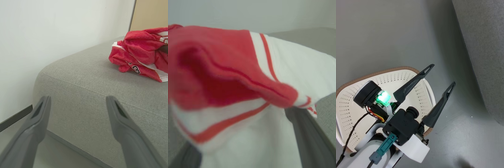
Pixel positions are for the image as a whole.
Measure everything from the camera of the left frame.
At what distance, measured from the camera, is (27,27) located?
0.610 metres

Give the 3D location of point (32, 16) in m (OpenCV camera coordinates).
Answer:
(-0.230, -0.301, 0.608)

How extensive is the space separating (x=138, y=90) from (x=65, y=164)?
403mm

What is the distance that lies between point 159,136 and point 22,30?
62.6cm

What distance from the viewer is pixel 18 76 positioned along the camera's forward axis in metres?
0.665

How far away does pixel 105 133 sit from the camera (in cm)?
40.7

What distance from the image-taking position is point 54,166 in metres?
0.541

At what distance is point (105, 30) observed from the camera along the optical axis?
1291 mm

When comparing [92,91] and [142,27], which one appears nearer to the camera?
[92,91]

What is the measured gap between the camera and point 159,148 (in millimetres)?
343

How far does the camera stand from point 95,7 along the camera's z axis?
1.001 m

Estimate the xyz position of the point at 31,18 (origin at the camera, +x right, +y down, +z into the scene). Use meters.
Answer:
(-0.235, -0.290, 0.608)

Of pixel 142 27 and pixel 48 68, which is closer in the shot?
pixel 48 68

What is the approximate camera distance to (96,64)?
1.682 ft

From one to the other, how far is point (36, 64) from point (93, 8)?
0.600 metres

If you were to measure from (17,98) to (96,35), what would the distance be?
80.3 cm

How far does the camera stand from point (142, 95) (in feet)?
1.250

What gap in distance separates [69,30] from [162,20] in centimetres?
106.4

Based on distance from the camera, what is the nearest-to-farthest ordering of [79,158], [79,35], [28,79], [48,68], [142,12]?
[48,68], [79,158], [28,79], [79,35], [142,12]

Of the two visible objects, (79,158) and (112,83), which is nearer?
(112,83)

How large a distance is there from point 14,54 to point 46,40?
0.644 feet

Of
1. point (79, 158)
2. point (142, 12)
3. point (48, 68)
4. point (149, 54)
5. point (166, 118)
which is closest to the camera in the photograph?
point (166, 118)

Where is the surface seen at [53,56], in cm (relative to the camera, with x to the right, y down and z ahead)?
(-18.0, -16.1, 82.3)
